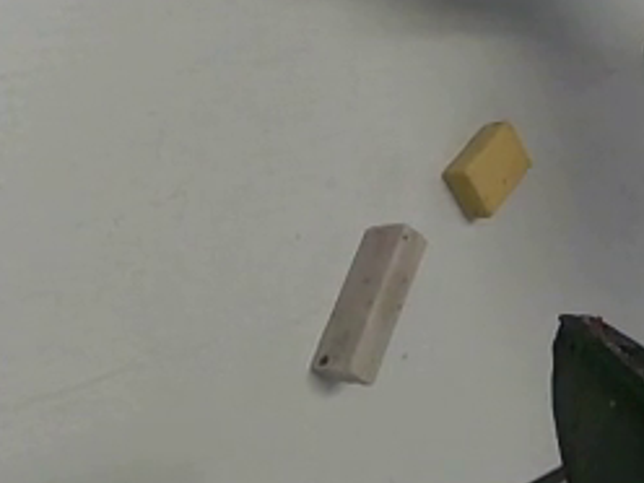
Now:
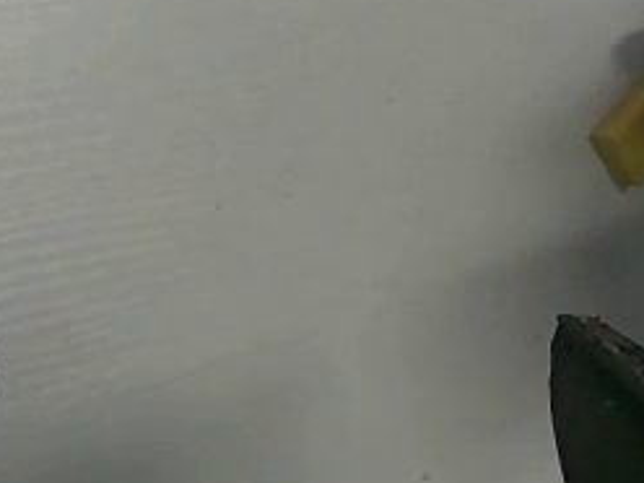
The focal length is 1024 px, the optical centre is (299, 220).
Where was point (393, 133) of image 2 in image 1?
[273, 161]
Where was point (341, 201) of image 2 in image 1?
[228, 222]
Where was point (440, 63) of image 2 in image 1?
[313, 100]
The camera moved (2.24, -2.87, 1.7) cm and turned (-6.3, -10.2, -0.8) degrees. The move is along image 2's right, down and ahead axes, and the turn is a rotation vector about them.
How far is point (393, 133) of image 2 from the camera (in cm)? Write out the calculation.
Match in image 1: (273, 161)
Lens distortion: small
With the camera's turn undone = (273, 161) rotated by (6.3, 10.2, 0.8) degrees = (459, 46)
Shift in y = 46 − 133 = -87 px
Pixels from centre = 46 − 220 = -174 px
Depth = (focal length × move down − pixels from centre × move ahead) ÷ shift = (1024 × (-2.87) − (-174) × 1.7) ÷ (-87) = (-2938.88 − (-295.8)) ÷ (-87) = -2643.08 ÷ (-87) = 30.4 cm
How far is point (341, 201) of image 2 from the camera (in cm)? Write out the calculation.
Match in image 1: (228, 222)
Lens distortion: small
With the camera's turn undone = (228, 222) rotated by (6.3, 10.2, 0.8) degrees = (412, 109)
Shift in y = 109 − 201 = -92 px
Pixels from centre = 109 − 220 = -111 px
Depth = (focal length × move down − pixels from centre × move ahead) ÷ shift = (1024 × (-2.87) − (-111) × 1.7) ÷ (-92) = (-2938.88 − (-188.7)) ÷ (-92) = -2750.18 ÷ (-92) = 29.9 cm
